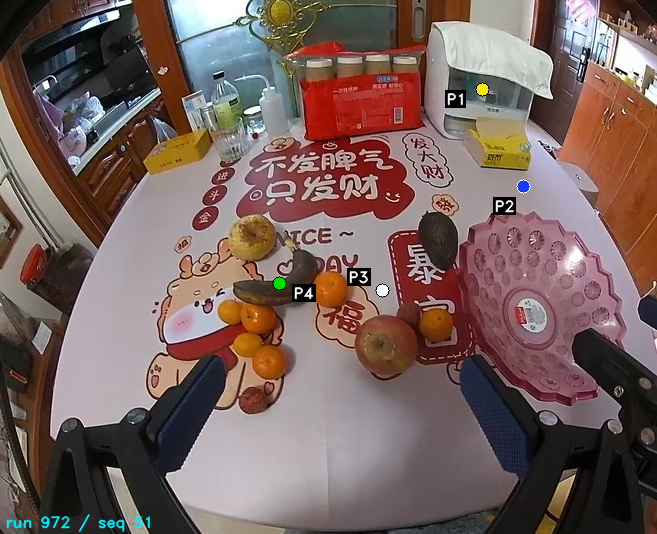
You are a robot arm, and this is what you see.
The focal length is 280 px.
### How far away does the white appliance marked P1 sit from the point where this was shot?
456 mm

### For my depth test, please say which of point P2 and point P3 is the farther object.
point P2

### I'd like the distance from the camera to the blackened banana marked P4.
325 mm

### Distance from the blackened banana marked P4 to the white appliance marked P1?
582 mm

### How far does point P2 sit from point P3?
413 mm

